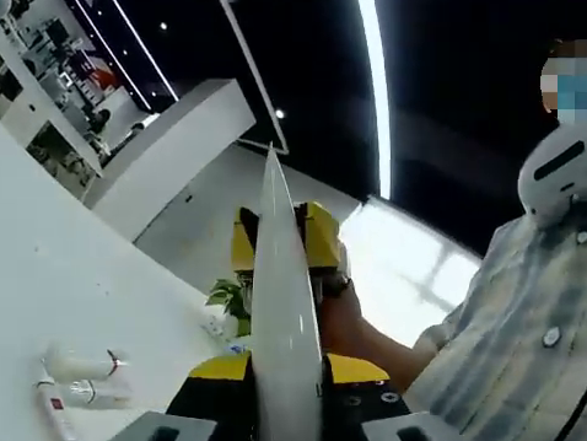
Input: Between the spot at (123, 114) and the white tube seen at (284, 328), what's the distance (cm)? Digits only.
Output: 672.0
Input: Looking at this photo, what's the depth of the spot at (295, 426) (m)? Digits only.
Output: 0.070
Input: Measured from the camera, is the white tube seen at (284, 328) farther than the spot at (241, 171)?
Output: No
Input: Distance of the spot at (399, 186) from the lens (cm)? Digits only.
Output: 263.9
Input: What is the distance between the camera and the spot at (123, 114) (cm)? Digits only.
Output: 482.7
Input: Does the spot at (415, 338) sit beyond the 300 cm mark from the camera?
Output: No
